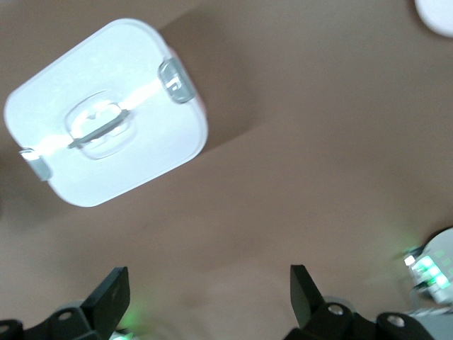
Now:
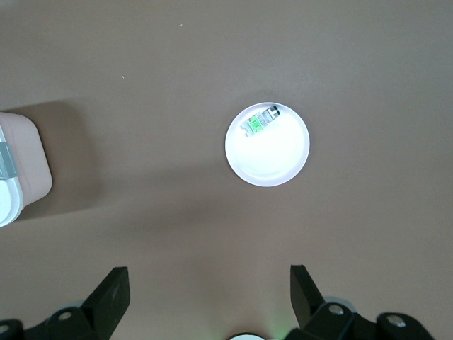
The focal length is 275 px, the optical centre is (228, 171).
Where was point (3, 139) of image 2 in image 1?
[171, 56]
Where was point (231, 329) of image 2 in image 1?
[435, 223]
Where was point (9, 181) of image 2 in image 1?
[190, 103]
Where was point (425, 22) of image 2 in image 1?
out of view
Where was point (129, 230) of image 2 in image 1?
[300, 142]
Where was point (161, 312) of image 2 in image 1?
[349, 222]
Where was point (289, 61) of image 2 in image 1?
out of view
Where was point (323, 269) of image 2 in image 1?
out of view
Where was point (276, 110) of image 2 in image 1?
out of view
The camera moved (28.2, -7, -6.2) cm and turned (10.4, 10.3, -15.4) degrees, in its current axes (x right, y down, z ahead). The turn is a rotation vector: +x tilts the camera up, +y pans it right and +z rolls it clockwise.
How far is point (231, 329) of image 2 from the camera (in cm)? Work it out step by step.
Match in image 1: (435, 223)
Lens distortion: small
With the camera's turn undone = (435, 223) rotated by (-10.4, -10.3, 15.4) degrees = (351, 314)
Disparity in x = 351 - 231 = 120 px
Pixels from centre = 351 - 228 = 123 px
Depth = (focal length · move right - pixels from centre · move ahead) / disparity = (275 · 28.2 - 123 · (-6.2)) / 120 = (7755 - (-762.6)) / 120 = 8517.6 / 120 = 71.0 cm
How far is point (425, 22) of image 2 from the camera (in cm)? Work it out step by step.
Match in image 1: out of view, so can't triangulate
Depth by eye ≈ 55.9 cm
